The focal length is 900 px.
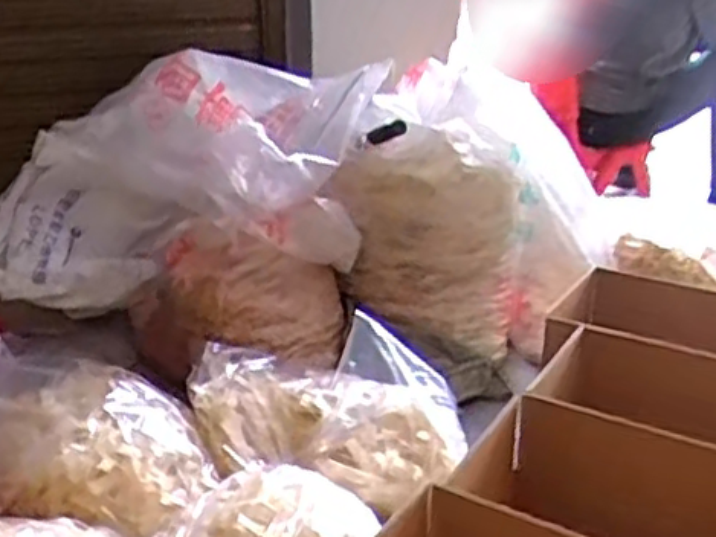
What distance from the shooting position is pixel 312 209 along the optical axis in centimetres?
160.3

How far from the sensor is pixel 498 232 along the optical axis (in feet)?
5.59

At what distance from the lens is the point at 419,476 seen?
123.1 centimetres

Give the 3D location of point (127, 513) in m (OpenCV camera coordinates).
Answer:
(-0.296, 0.314, 1.142)

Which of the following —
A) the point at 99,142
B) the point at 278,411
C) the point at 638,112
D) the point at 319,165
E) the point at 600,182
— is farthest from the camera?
the point at 638,112

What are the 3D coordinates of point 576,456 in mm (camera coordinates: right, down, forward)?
(240, 208, 1006)

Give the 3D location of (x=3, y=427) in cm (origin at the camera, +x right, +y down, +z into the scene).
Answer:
(-49.2, 22.2, 122.9)

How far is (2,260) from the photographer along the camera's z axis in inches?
67.82

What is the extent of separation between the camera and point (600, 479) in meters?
1.02

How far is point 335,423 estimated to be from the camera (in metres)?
1.28

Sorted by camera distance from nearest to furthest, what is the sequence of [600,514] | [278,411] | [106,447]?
[600,514] → [106,447] → [278,411]

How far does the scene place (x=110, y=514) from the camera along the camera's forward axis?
1.13 metres

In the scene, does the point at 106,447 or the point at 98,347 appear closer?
the point at 106,447

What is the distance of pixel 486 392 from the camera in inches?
64.68

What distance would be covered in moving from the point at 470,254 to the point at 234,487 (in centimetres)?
72.9

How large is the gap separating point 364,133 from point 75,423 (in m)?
0.77

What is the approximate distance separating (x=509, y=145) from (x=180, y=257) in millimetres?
648

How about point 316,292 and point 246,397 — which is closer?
point 246,397

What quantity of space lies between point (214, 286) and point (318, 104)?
39.7 centimetres

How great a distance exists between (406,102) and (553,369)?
0.82m

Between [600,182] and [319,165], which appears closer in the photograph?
[319,165]

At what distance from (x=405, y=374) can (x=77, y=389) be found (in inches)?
18.72

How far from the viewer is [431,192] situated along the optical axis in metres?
1.63
